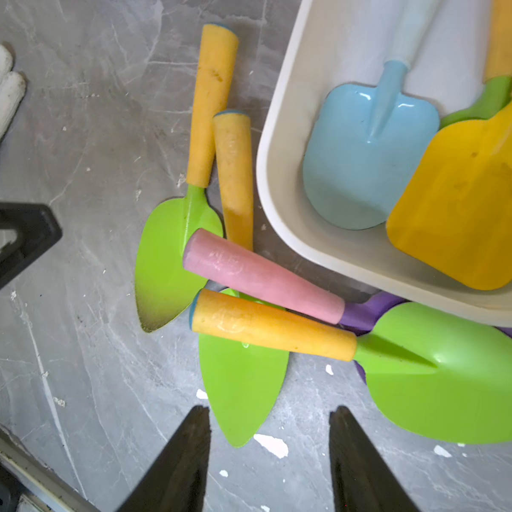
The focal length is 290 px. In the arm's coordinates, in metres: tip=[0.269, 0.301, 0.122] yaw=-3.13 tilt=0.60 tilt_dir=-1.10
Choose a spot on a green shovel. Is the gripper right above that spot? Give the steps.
Green shovel: pixel (400, 359)
Spot straight below the gripper: (302, 355)
Offset right in the picture ~ 0.058 m
Offset up in the picture ~ -0.003 m
Picture right, in the arm's axes = (cos(yaw), sin(yaw)) = (cos(-3.13), sin(-3.13)) = (-1.000, -0.012)
Picture up, in the arm's axes = (-sin(yaw), cos(yaw)) = (0.012, -1.000)
Move = offset right * picture right + offset up * picture up = 0.058 * (-1.000, -0.012) + (-0.003) * (0.012, -1.000) = (-0.058, 0.002) m
Goal = tip + move = (0.269, 0.301) + (-0.058, 0.002) = (0.211, 0.303) m
Length of the move = sqrt((-0.058)**2 + 0.002**2) = 0.058 m
Lined up (within 0.02 m)? 0.058 >= 0.02, so no
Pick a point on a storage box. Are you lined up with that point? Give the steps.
Storage box: pixel (282, 178)
Spot straight below the gripper: (302, 355)
Offset right in the picture ~ -0.009 m
Offset up in the picture ~ 0.099 m
Picture right, in the arm's axes = (cos(yaw), sin(yaw)) = (cos(-3.13), sin(-3.13)) = (-1.000, -0.012)
Picture up, in the arm's axes = (-sin(yaw), cos(yaw)) = (0.012, -1.000)
Move = offset right * picture right + offset up * picture up = -0.009 * (-1.000, -0.012) + 0.099 * (0.012, -1.000) = (0.010, -0.099) m
Goal = tip + move = (0.269, 0.301) + (0.010, -0.099) = (0.279, 0.202) m
Length of the move = sqrt(0.010**2 + (-0.099)**2) = 0.100 m
Lined up (within 0.02 m)? 0.100 >= 0.02, so no
